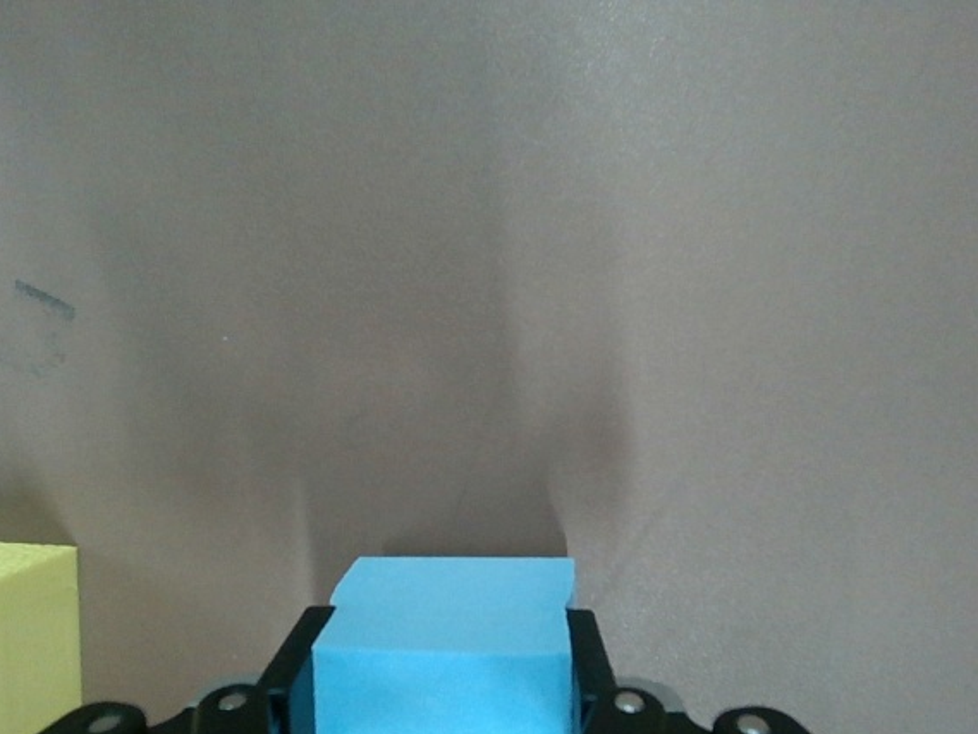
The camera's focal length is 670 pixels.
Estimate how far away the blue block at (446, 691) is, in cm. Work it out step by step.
True size ≈ 5.0 cm
Edges: (315, 691), (573, 691)
Size in the image = 573 - 315 = 258 px
Depth = focal length · true size / size in the image = 670 · 5.0 / 258 = 13.0 cm
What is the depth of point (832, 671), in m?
0.188
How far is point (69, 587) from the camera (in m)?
0.197
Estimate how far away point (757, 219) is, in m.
0.180
